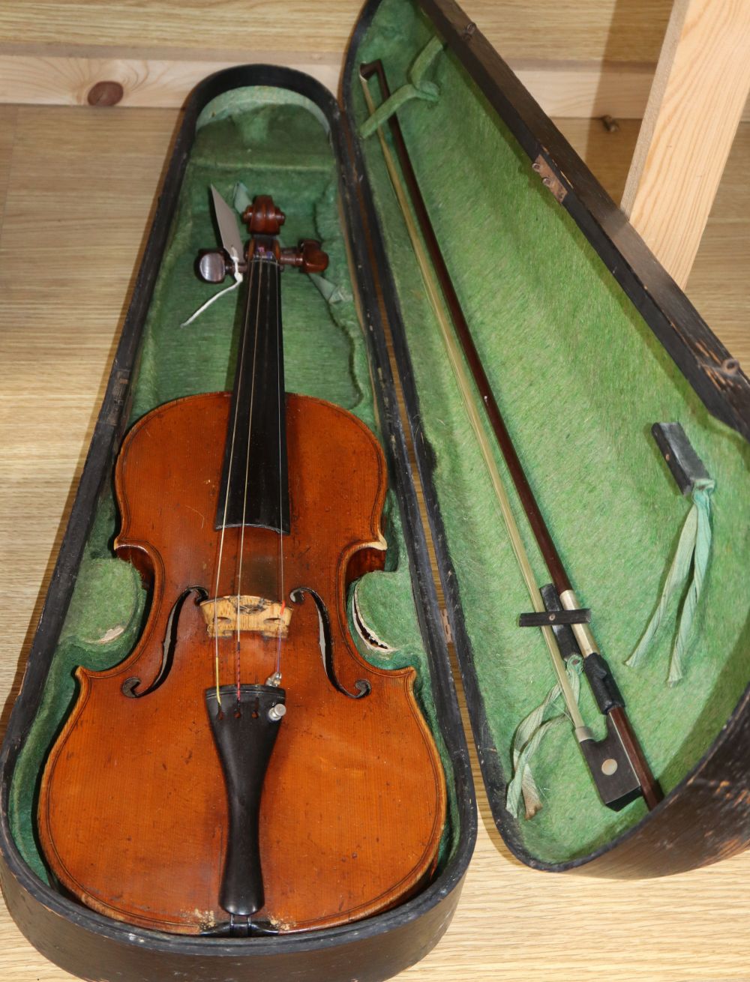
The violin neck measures 0.035 m across.
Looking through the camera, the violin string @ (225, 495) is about 0.918 m away.
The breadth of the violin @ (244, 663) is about 0.187 m.
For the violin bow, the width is 0.021 m.
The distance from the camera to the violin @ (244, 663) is 0.830 m.
